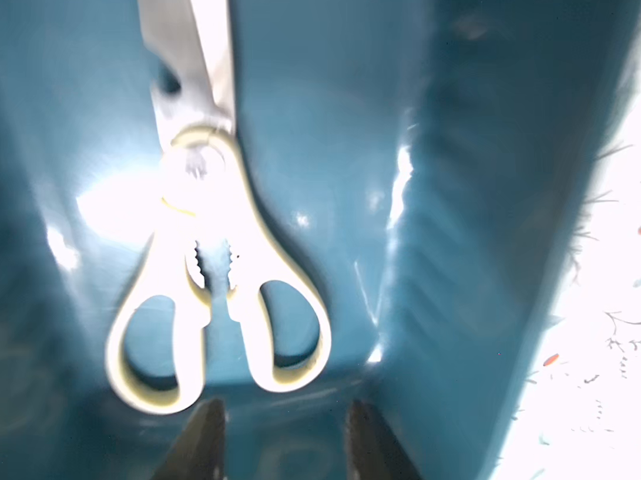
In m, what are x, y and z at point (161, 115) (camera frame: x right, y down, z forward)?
(-0.051, -0.038, 0.121)

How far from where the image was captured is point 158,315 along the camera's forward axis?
16.9 cm

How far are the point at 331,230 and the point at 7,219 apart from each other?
0.114 m

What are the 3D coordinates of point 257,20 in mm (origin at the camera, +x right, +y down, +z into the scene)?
(-20, -64, 117)

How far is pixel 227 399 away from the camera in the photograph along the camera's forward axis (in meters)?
0.199

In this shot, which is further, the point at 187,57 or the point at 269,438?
the point at 269,438

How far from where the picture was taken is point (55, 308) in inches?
5.79

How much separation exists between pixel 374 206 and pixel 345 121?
37 mm

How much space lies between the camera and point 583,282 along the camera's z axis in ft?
0.749

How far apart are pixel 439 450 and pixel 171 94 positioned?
17.1 centimetres

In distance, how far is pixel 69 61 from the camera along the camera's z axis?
0.367 feet

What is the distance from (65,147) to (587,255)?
0.244 metres

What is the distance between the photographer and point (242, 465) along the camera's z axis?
195 mm

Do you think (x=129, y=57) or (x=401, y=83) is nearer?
(x=129, y=57)

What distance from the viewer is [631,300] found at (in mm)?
246

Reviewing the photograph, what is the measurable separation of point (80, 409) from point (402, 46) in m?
0.185

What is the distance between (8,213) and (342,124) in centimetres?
11.6

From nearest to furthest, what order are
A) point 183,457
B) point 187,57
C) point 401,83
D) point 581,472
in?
point 183,457 < point 187,57 < point 401,83 < point 581,472

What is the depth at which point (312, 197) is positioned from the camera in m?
0.153

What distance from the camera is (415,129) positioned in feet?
0.485

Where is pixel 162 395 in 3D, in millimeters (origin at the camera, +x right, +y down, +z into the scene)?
(-73, 66, 184)

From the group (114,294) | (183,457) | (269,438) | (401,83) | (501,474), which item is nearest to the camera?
(183,457)

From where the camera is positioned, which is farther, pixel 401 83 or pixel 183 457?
pixel 401 83
